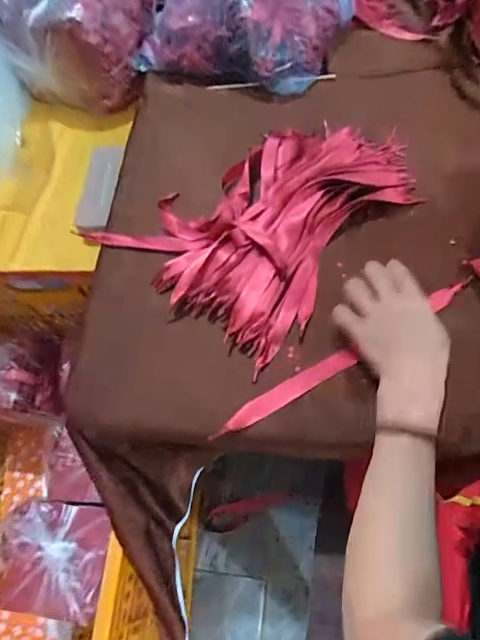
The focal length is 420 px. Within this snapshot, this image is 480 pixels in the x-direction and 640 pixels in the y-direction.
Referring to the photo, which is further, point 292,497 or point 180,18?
point 292,497

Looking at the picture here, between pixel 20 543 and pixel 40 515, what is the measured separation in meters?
0.042

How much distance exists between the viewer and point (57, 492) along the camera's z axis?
28.25 inches

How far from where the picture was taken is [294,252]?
459 mm

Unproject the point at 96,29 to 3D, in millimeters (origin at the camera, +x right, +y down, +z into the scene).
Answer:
(-204, -416, 633)

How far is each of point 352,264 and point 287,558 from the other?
25.09 inches

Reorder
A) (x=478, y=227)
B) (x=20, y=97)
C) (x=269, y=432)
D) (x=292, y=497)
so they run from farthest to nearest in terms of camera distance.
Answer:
(x=292, y=497), (x=20, y=97), (x=478, y=227), (x=269, y=432)

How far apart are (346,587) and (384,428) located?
0.389 ft

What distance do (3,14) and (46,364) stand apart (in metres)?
0.550

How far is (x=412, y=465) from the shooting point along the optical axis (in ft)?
1.024

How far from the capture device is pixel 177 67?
67.3 cm

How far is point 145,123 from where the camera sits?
2.420ft

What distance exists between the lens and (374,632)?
10.19 inches

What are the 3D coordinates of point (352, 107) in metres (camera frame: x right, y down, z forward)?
(0.201, -0.373, 0.740)

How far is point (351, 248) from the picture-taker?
0.486 metres

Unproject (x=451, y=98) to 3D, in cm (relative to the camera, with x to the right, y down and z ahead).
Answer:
(38.7, -40.2, 75.3)

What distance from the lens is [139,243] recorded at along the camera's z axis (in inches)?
20.10

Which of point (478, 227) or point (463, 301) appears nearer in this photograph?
point (463, 301)

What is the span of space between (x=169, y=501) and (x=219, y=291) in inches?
11.84

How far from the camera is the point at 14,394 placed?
74.8cm

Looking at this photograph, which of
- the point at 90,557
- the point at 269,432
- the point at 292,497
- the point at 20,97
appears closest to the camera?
the point at 269,432

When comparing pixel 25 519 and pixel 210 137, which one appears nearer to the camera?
pixel 25 519

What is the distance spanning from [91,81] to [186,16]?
0.180m
